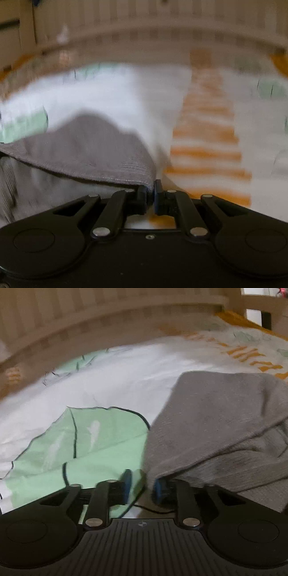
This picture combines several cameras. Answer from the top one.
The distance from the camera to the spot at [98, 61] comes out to 709 millimeters.
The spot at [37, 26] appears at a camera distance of 876 millimeters.
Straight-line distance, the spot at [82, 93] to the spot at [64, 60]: 698 millimeters.
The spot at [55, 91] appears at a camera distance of 457 millimeters.
